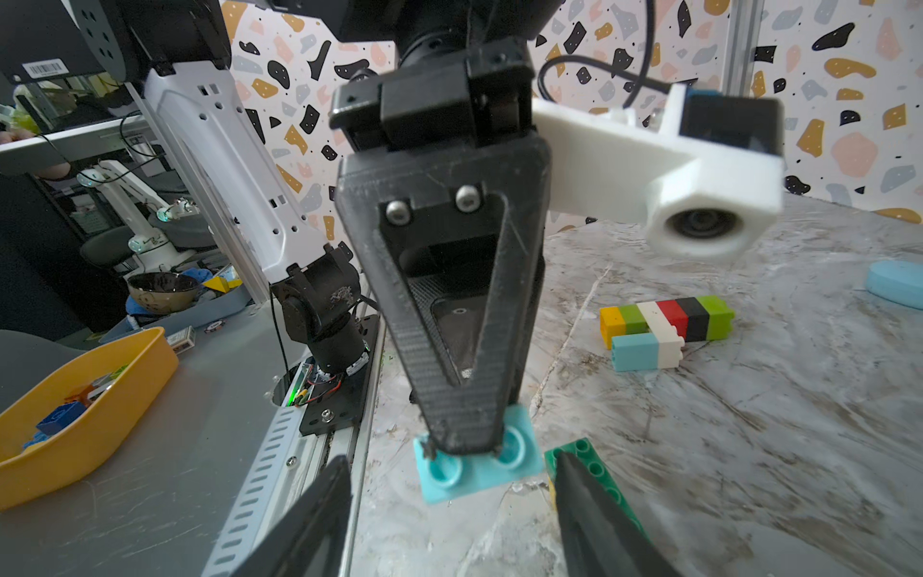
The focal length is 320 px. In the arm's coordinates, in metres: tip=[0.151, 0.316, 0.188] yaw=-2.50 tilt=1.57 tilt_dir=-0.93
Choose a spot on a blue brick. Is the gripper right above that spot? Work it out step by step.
Blue brick: pixel (636, 349)
Going straight down, the gripper lands at: (456, 471)
Error right in the image ≈ 0.149 m
Error up in the image ≈ 0.192 m
Image right, in the arm's axes = (cos(yaw), sin(yaw)) = (cos(-2.50), sin(-2.50)) = (-0.801, -0.598)
Image up, in the arm's axes = (-sin(yaw), cos(yaw)) = (0.598, -0.801)
Move = error right · image right + error up · image up = 0.149 · (-0.801, -0.598) + 0.192 · (0.598, -0.801) = (-0.005, -0.243) m
New position = tip + move = (0.151, 0.316) + (-0.005, -0.243) = (0.146, 0.073) m
Distance to move = √((-0.005)² + (-0.243)²) = 0.243 m
Lined up (within 0.02 m)? 0.243 ≥ 0.02, so no
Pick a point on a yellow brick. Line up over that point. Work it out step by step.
Yellow brick: pixel (610, 315)
Going straight down, the gripper lands at: (456, 471)
Error right in the image ≈ 0.145 m
Error up in the image ≈ 0.241 m
Image right, in the arm's axes = (cos(yaw), sin(yaw)) = (cos(-2.50), sin(-2.50)) = (-0.801, -0.598)
Image up, in the arm's axes = (-sin(yaw), cos(yaw)) = (0.598, -0.801)
Move = error right · image right + error up · image up = 0.145 · (-0.801, -0.598) + 0.241 · (0.598, -0.801) = (0.028, -0.280) m
New position = tip + move = (0.151, 0.316) + (0.028, -0.280) = (0.179, 0.036) m
Distance to move = √(0.028² + (-0.280)²) = 0.281 m
Already lined up (within 0.02 m)? 0.281 ≥ 0.02, so no
